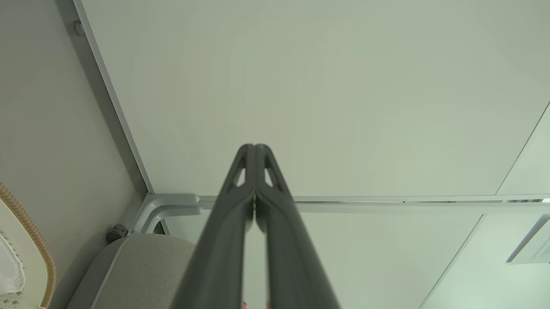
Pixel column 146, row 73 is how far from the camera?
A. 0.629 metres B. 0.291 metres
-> A
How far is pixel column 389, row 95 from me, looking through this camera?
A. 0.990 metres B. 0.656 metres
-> B
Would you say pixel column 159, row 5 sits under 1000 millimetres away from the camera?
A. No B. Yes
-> B
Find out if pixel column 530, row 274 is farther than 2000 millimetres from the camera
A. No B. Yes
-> A
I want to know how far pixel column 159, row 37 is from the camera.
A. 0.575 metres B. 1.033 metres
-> A
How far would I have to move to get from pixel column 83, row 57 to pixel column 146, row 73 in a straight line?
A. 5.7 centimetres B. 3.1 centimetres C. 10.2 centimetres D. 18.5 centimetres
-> D
